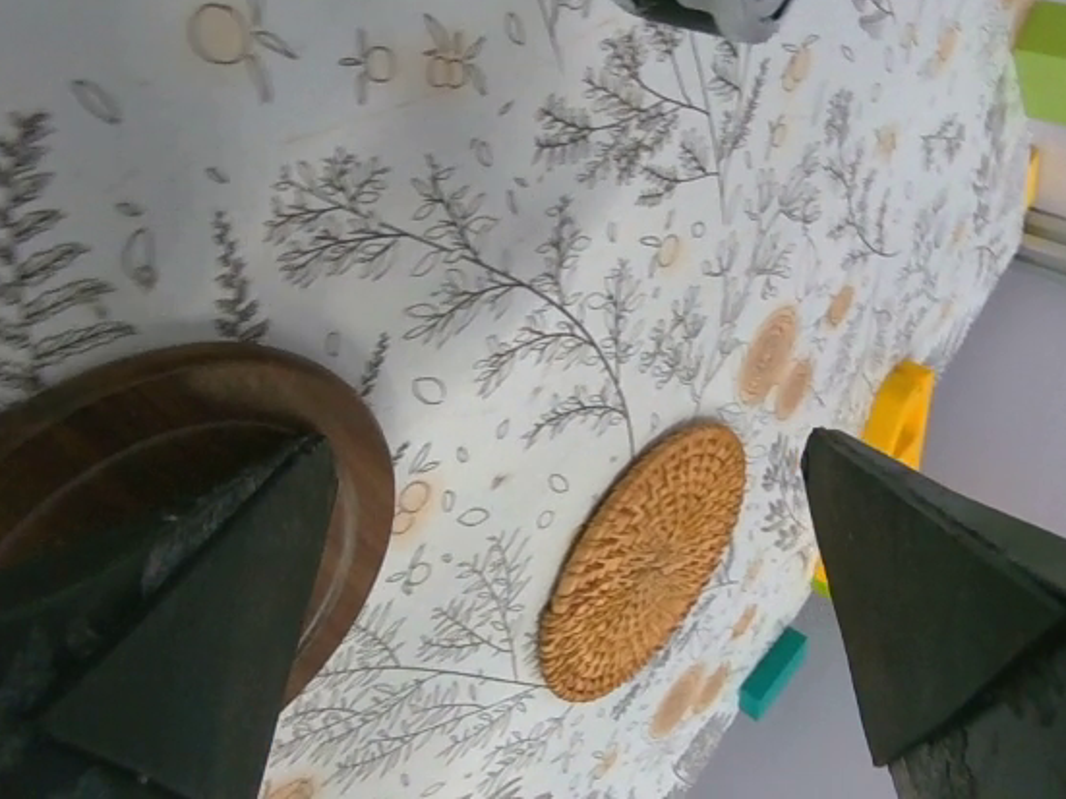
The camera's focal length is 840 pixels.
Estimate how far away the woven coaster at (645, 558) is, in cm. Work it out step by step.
Actual size ≈ 10.5 cm
Edge pixels: (551, 690), (731, 430)
Apparent size = √((731 − 551)² + (690 − 430)²) = 316 px
Depth = focal length × actual size / apparent size = 840 × 10.5 / 316 = 27.9 cm
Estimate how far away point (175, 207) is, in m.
0.121
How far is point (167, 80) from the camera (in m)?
0.113
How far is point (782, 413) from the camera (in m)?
0.340
